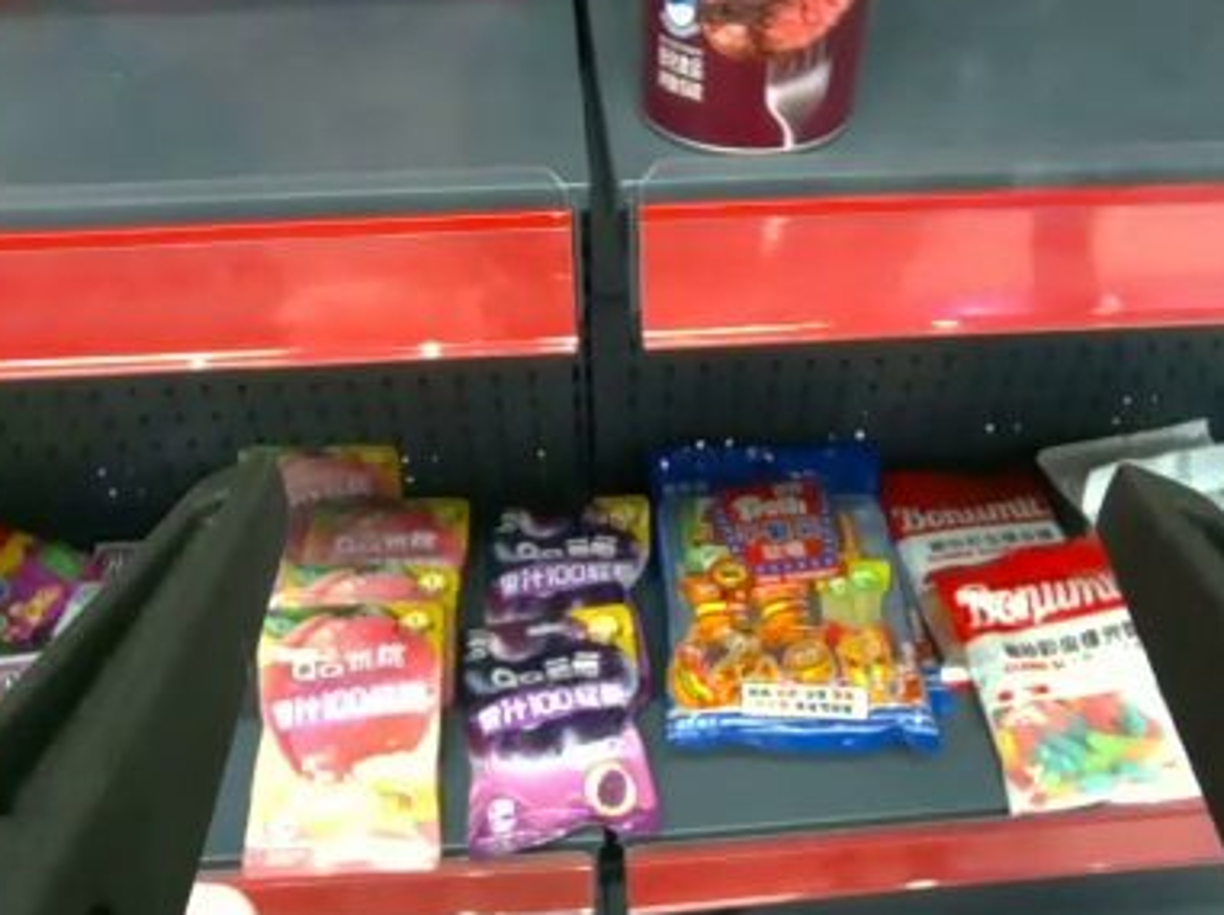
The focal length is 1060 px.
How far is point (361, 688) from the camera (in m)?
0.654
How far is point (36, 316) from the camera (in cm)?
33.6
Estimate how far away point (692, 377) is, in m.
0.763
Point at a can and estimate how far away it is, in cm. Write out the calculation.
Location: (756, 11)
Edges: (644, 51), (859, 51)
Span in pixels = 859 - 644 = 215 px
True span ~ 6.5 cm
Depth = focal length * true span / span in pixels = 1060 * 6.5 / 215 = 32.0 cm
